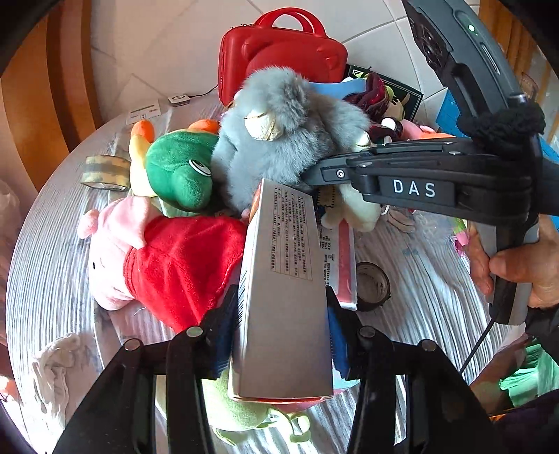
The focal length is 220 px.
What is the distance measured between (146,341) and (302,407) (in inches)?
5.99

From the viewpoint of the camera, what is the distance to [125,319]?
0.548 ft

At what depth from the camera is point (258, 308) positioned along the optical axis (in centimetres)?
8.8

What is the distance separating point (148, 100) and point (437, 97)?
123.8cm

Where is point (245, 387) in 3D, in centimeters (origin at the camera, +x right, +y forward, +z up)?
(-1.2, 6.5, -5.6)

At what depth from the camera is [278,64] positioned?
34.2 centimetres

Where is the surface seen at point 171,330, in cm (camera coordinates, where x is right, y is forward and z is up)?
(-10.3, 17.4, -9.1)

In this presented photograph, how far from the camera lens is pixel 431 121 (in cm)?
77.2

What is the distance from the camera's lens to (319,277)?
0.111m

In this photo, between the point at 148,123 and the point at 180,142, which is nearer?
the point at 180,142

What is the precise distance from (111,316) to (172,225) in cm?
13.6

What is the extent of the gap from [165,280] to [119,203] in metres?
0.083

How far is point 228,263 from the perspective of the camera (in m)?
0.133

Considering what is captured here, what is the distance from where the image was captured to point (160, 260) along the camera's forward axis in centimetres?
12.7

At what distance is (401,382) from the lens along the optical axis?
15.8cm

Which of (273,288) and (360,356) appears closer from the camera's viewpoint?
(360,356)

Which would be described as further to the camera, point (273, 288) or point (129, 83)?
point (129, 83)

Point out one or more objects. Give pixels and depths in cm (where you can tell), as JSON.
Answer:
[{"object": "green frog plush", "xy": [182, 167], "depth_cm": 15.9}, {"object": "silver-grey box", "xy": [283, 289], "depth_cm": 9.9}, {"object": "grey furry plush toy", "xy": [279, 129]}, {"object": "glossy red case", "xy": [279, 52], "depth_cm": 32.5}, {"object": "pink pig plush", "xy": [115, 251], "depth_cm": 14.0}, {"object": "worktop", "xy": [52, 265]}]
